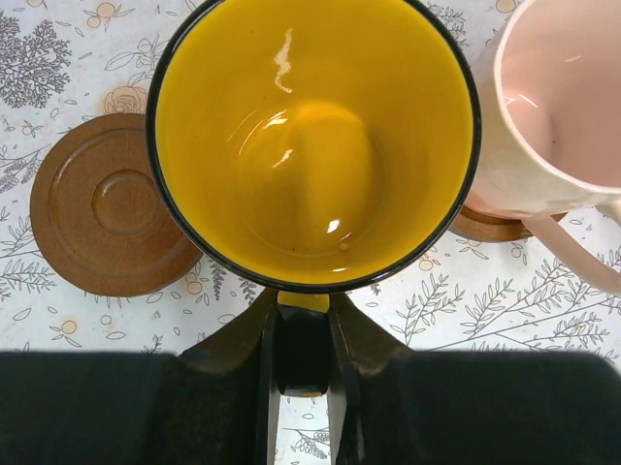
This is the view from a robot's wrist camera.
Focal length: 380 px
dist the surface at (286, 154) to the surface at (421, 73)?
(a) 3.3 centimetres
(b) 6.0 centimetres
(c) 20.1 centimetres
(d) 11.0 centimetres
b

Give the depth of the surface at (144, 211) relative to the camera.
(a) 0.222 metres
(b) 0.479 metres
a

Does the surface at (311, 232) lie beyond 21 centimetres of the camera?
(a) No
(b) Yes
a

